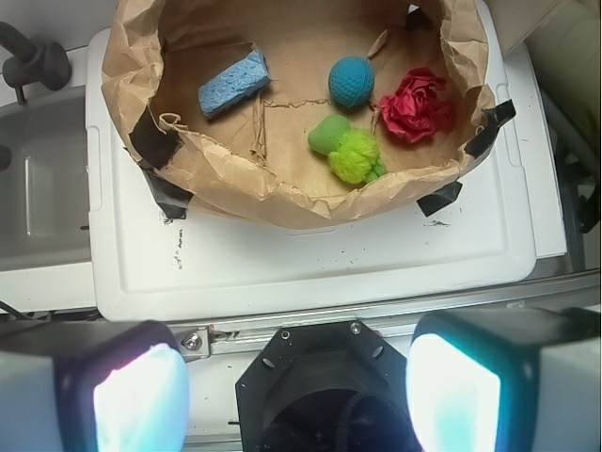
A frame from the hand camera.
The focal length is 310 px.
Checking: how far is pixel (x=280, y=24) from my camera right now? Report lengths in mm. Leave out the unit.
285
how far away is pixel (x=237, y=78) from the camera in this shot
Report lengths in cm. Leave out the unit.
26.4
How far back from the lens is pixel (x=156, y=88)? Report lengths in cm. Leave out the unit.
18.4
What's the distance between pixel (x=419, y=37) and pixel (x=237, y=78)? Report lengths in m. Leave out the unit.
0.177
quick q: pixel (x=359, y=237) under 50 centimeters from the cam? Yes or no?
Yes
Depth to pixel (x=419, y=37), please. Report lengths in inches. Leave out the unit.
11.1
